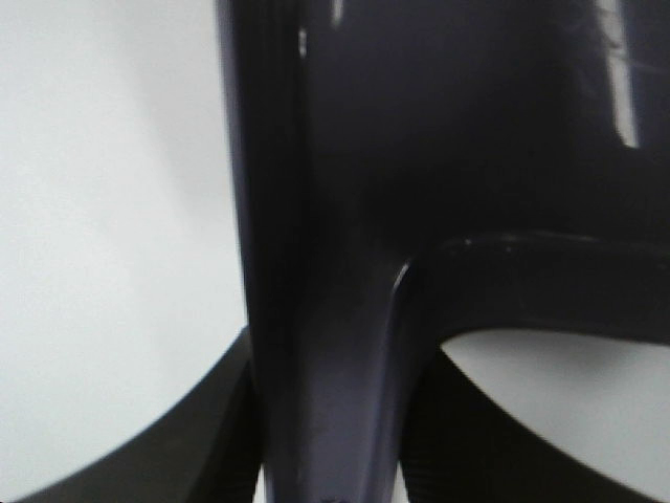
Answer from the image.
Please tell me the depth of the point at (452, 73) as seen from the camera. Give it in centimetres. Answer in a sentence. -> From where the picture was taken, the point at (452, 73) is about 10 centimetres away.
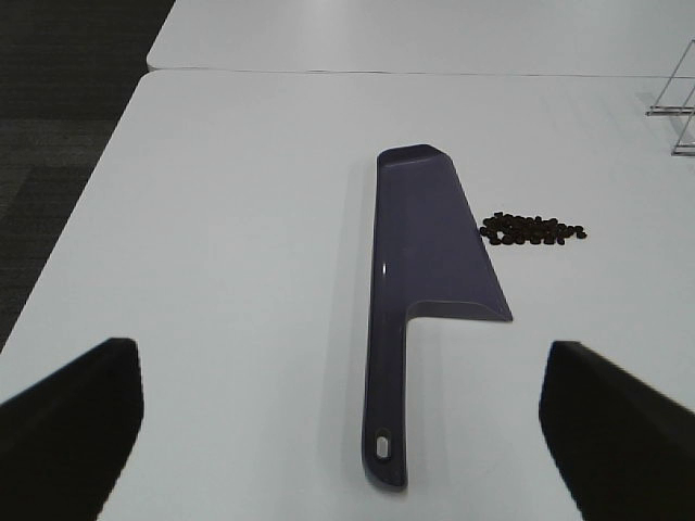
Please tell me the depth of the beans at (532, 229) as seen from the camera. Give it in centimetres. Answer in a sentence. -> From where the picture was taken, the beans at (532, 229) is about 50 centimetres away.
